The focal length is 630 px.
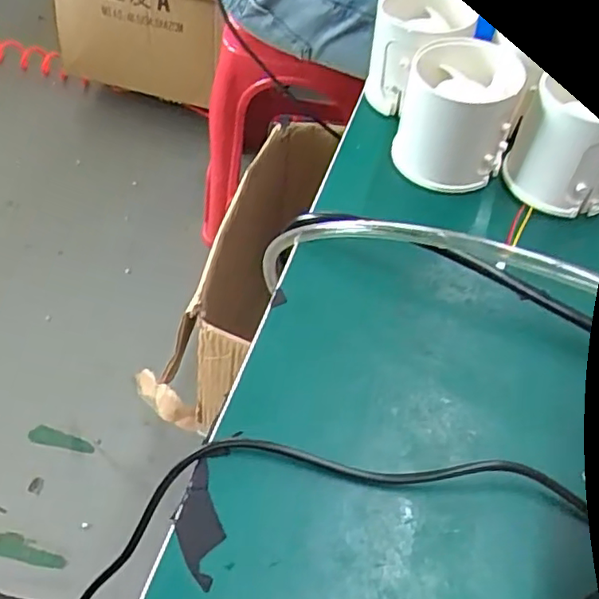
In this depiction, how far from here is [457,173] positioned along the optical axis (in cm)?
30.9

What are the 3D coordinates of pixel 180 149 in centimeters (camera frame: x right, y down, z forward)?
(-26.9, -33.9, 141.5)

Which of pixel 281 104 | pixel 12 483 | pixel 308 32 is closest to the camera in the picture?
pixel 308 32

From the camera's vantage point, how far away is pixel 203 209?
1.372 metres

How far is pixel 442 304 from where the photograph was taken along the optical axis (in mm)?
276

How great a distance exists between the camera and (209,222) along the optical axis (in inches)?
50.83

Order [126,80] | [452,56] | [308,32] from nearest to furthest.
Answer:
1. [452,56]
2. [308,32]
3. [126,80]

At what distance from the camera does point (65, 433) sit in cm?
100.8

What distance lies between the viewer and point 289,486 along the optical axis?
219 millimetres

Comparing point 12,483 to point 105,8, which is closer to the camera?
point 12,483

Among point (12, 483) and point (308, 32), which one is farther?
point (12, 483)

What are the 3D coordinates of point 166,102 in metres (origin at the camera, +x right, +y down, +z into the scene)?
(-0.325, -0.482, 1.534)

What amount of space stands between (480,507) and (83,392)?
38.81 inches

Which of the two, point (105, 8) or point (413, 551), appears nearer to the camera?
point (413, 551)

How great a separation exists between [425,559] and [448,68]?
0.762ft

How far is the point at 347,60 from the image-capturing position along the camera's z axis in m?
0.913

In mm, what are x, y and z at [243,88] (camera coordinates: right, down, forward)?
(-95, -357, 1058)

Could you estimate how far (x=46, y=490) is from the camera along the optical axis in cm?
95.6

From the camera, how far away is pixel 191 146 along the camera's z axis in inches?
55.39

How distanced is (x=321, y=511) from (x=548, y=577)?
0.075 meters

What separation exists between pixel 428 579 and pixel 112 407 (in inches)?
36.31

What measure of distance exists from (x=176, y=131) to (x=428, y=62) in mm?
1245

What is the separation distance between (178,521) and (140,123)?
4.829ft
